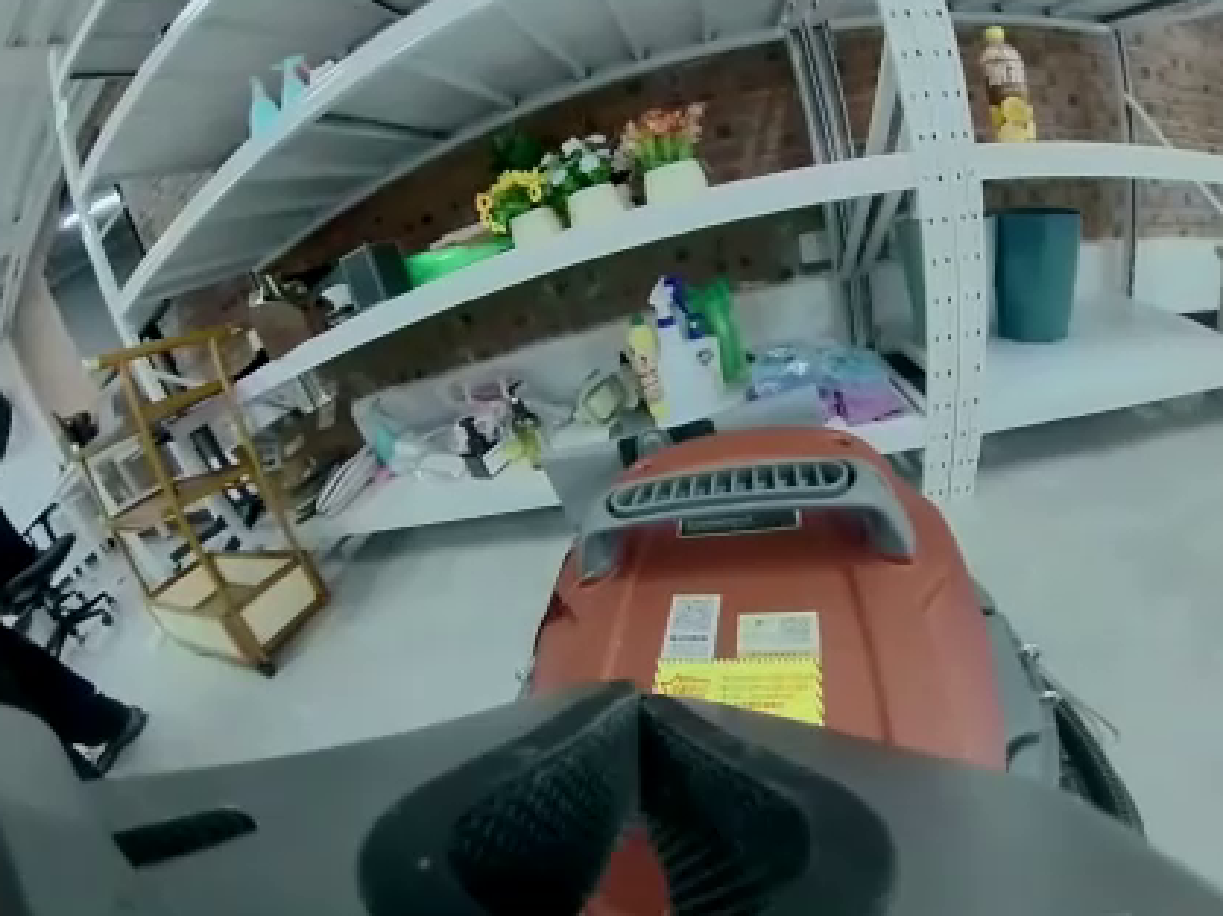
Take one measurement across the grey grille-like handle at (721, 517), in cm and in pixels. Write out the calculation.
Real span ≈ 13.0 cm
Endpoints: (583, 526), (899, 506)
Apparent span = √((899 − 583)² + (526 − 506)²) = 317 px
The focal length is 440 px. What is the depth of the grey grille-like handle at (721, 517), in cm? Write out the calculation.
Distance from the camera = focal length × real span ÷ apparent span = 440 × 13.0 ÷ 317 = 18.0 cm
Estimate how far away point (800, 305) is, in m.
1.19
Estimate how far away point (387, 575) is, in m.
1.11
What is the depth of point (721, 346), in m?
1.02
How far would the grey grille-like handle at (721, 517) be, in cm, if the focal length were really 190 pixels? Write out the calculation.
Distance from the camera = focal length × real span ÷ apparent span = 190 × 13.0 ÷ 317 = 7.8 cm
